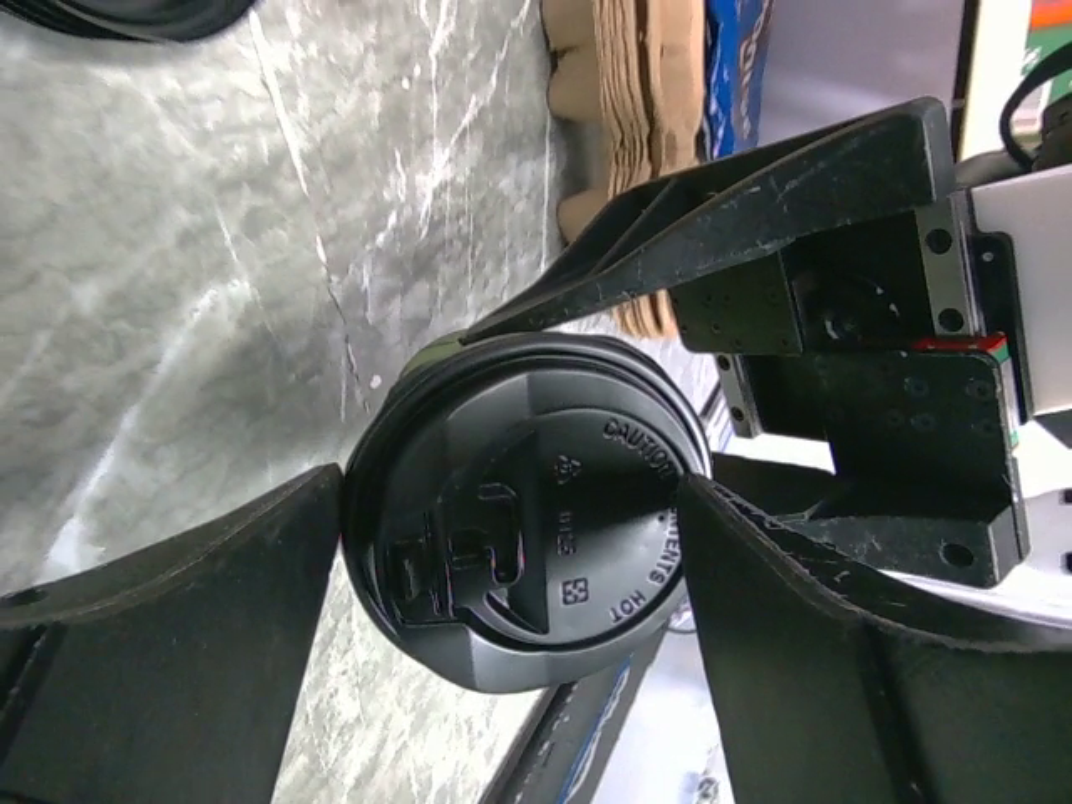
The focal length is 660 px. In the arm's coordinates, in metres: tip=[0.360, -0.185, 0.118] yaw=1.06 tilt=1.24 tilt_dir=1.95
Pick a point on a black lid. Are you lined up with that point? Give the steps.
Black lid: at (515, 473)
Going straight down, the gripper lands at: (507, 484)
Offset right in the picture ~ -0.007 m
Offset up in the picture ~ 0.004 m
Picture right, in the arm's axes = (cos(yaw), sin(yaw)) = (cos(1.06), sin(1.06)) = (0.489, 0.872)
Picture up, in the arm's axes = (-sin(yaw), cos(yaw)) = (-0.872, 0.489)
Move = offset right * picture right + offset up * picture up = -0.007 * (0.489, 0.872) + 0.004 * (-0.872, 0.489) = (-0.007, -0.004) m
Target = tip + move = (0.360, -0.185) + (-0.007, -0.004) = (0.353, -0.189) m
Length of the move = sqrt((-0.007)**2 + (-0.004)**2) = 0.008 m
Lined up (within 0.02 m)? 0.008 < 0.02, so yes
